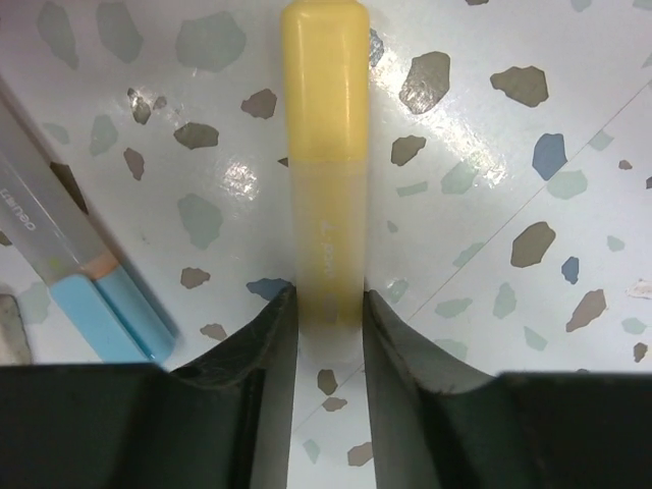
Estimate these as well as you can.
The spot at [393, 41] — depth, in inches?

4.7

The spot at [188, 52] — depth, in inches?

4.7

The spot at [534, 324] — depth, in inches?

6.4

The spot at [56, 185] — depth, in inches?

5.0

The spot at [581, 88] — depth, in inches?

5.0

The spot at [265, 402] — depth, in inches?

2.8

